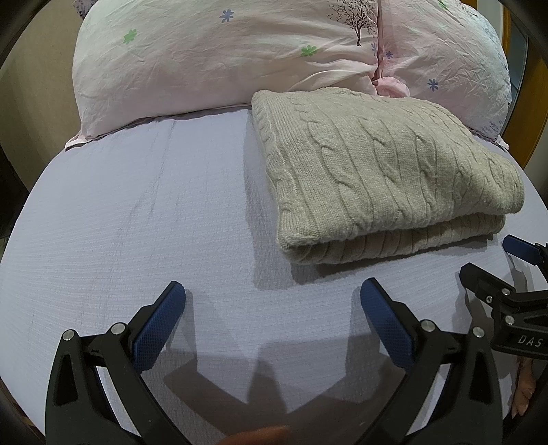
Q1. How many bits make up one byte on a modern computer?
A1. Eight bits

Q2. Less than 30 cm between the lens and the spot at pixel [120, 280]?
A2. yes

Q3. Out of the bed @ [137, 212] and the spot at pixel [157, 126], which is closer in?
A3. bed @ [137, 212]

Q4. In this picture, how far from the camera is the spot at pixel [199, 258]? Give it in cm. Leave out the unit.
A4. 11

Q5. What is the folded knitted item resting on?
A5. The bed sheet

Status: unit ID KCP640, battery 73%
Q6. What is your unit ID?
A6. KCP640

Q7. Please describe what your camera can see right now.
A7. A bed with a pale grey-lavender sheet fills most of the view, with white patterned pillows along the far side. A folded cream cable-knit item lies on the sheet. Black gripper parts with dark blue pads reach in from the lower part of the view.

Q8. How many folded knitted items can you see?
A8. I can see one folded knitted item.

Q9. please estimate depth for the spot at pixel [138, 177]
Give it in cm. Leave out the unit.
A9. 16

